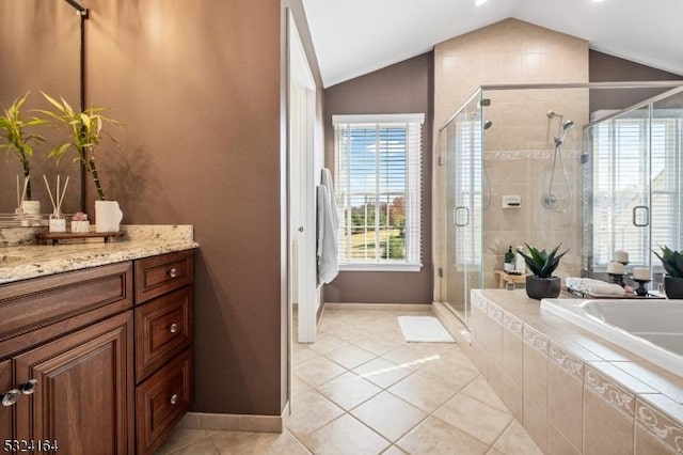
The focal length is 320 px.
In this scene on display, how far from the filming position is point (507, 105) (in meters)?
2.89

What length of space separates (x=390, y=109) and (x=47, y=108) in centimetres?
281

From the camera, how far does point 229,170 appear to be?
152 centimetres

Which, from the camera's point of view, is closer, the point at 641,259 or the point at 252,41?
the point at 252,41

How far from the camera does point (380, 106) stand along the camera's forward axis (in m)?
3.43

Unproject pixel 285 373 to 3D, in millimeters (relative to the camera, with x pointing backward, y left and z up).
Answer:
(-1619, 287, -746)

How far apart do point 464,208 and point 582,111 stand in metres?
1.53

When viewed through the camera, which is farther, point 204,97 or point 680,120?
point 680,120

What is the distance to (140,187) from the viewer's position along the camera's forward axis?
1.55 m

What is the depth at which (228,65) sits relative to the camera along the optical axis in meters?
1.51

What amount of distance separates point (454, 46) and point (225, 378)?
355 centimetres

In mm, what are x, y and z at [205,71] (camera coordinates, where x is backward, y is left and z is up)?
(-1523, 655, 753)

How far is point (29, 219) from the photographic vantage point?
1.35m

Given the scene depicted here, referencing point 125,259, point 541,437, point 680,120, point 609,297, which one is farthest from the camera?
point 680,120

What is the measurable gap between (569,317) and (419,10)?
253 cm

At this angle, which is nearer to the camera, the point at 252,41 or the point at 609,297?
the point at 252,41

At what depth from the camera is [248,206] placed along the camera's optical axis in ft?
4.96

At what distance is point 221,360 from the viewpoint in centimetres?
152

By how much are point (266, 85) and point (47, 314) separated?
3.92 feet

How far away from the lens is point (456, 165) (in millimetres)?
2951

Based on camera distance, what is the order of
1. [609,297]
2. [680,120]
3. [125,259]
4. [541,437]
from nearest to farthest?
[125,259] → [541,437] → [609,297] → [680,120]

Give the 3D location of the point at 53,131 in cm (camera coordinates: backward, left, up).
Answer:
(-147, 133, 44)

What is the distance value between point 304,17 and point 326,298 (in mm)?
2585
